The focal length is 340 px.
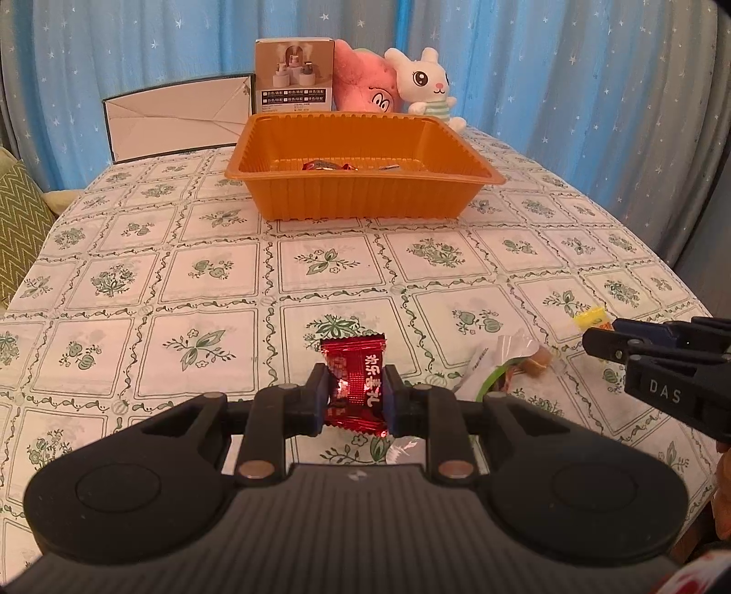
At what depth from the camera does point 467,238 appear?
13.34 inches

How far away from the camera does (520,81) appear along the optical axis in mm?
728

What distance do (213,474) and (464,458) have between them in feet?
0.168

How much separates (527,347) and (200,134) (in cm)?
56.7

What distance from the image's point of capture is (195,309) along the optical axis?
23.9 cm

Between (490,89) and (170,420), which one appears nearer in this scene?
(170,420)

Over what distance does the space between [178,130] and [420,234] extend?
45.1cm

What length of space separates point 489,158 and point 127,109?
648 mm

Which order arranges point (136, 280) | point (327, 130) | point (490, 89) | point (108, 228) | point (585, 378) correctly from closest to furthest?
point (585, 378), point (136, 280), point (108, 228), point (327, 130), point (490, 89)

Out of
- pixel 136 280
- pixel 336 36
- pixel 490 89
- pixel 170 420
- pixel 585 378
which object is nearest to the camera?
pixel 170 420

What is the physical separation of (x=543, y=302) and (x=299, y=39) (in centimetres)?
55.2

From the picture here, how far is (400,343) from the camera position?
231 mm

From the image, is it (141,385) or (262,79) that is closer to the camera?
(141,385)

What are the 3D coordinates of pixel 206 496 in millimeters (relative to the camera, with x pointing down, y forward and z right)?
(37, 49, -27)

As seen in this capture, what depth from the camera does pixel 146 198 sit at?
36.5 centimetres

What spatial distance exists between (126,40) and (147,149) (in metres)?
0.567

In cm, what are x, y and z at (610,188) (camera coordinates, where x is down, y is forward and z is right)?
(-35.6, 91.9, 89.1)

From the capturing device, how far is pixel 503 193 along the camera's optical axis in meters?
0.438

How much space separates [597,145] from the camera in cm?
81.7

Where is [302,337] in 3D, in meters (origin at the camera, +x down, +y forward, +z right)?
(0.033, 0.230, -0.037)

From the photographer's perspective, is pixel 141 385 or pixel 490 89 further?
pixel 490 89

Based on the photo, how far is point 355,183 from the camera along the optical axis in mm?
306

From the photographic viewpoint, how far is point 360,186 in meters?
0.311
